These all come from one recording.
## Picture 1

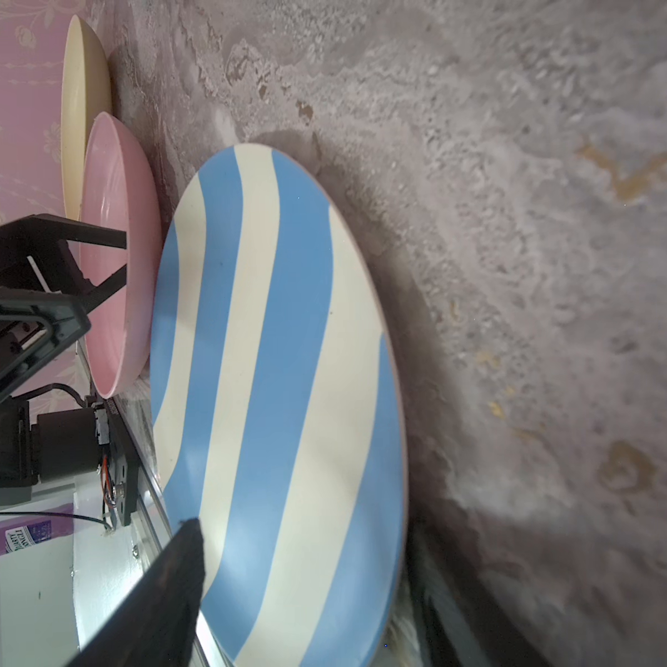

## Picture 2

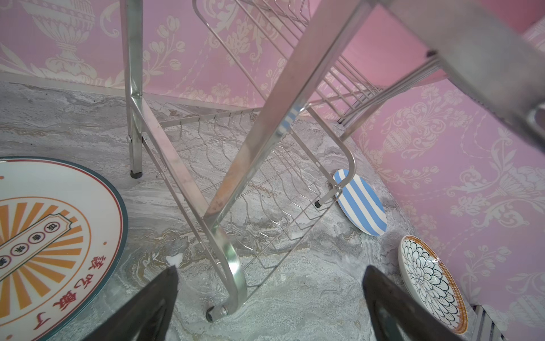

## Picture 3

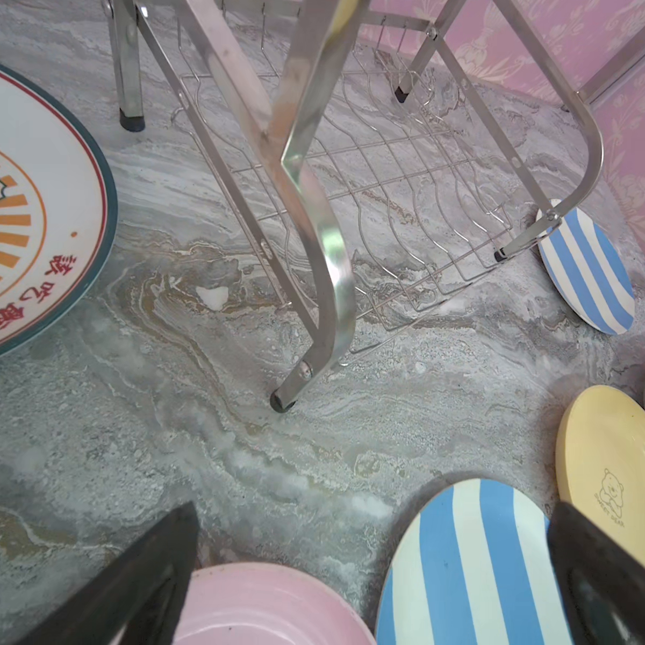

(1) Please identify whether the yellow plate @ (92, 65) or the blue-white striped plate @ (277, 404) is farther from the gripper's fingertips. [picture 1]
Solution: The yellow plate.
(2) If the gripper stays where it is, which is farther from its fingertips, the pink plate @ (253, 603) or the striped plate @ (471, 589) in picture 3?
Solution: The striped plate.
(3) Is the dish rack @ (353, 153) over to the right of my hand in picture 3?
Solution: No.
